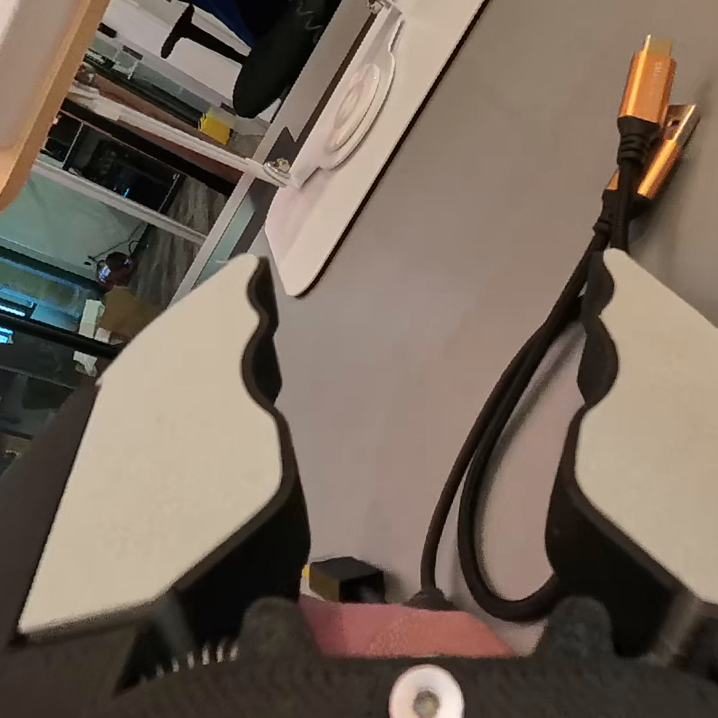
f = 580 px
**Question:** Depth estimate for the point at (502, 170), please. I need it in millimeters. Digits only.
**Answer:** 215

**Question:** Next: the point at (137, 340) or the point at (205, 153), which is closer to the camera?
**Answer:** point at (137, 340)

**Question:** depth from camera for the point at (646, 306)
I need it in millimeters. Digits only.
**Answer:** 98

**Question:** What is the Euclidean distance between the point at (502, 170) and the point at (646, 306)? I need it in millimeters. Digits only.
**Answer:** 134

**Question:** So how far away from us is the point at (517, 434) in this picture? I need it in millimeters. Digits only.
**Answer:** 165

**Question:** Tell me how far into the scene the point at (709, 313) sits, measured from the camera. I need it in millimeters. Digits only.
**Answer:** 124

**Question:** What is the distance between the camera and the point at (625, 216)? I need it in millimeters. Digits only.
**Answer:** 142

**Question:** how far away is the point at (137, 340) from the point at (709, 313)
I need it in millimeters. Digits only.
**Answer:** 118

